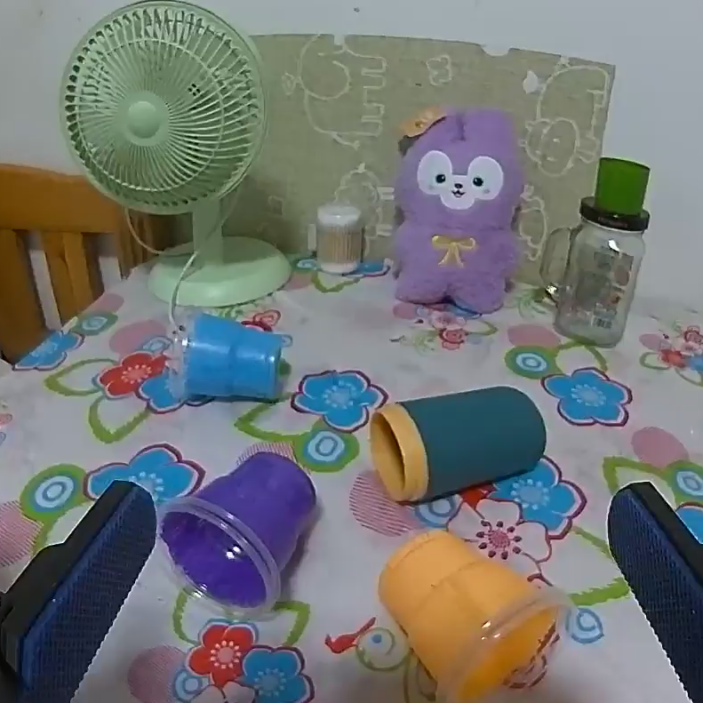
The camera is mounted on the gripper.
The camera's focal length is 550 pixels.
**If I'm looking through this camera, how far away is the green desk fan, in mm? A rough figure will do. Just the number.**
431

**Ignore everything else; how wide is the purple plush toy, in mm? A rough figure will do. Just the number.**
120

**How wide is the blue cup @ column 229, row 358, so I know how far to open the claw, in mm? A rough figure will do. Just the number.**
78

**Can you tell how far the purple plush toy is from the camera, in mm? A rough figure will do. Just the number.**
555

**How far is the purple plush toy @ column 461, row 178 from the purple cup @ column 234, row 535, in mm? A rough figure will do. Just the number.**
431

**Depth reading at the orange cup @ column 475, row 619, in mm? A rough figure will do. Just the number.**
206

